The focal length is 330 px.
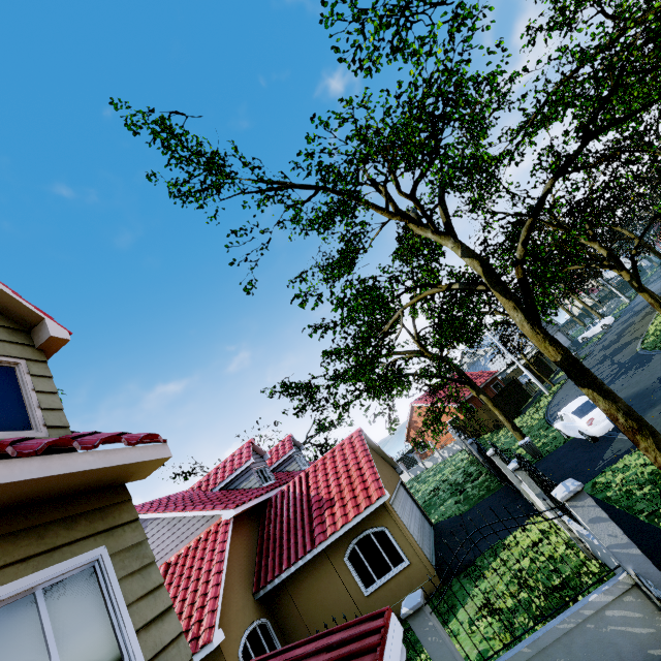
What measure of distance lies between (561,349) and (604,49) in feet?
26.1

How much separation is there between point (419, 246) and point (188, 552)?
16147 millimetres

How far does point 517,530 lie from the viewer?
36.5 feet

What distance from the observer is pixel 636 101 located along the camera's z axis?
11039 mm

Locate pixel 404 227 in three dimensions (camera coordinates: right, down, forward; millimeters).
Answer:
(4783, -6656, 21406)

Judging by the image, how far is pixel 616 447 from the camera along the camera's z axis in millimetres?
12031

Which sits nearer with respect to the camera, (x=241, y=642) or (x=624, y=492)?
(x=624, y=492)

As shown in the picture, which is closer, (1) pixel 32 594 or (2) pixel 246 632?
(1) pixel 32 594

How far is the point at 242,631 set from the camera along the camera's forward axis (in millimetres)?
10945

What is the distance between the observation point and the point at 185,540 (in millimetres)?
14164

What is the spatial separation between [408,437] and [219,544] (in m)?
34.5

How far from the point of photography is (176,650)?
3.28 metres

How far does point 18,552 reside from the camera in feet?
9.16

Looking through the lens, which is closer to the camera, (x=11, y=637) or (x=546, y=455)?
(x=11, y=637)

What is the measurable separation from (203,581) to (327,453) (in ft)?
22.5

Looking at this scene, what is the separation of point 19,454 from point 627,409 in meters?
11.4

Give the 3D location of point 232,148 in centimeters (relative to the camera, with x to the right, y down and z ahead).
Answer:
(-344, -642, 1165)

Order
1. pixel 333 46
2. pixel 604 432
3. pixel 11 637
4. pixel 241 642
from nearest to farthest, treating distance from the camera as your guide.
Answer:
pixel 11 637 → pixel 333 46 → pixel 241 642 → pixel 604 432

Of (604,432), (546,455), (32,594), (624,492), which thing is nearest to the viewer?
(32,594)

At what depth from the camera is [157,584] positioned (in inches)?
140

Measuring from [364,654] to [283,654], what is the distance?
1041mm

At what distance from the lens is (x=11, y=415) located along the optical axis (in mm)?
3549

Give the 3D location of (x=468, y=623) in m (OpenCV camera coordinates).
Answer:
(3.56, 7.57, 8.54)
